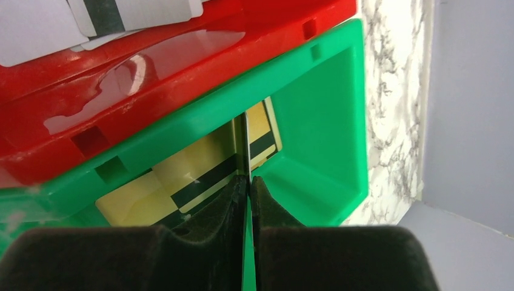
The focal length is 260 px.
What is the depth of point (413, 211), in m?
0.550
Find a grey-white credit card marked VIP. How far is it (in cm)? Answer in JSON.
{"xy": [106, 17], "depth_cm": 12.1}
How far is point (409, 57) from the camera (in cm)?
33.4
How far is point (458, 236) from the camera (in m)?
0.483
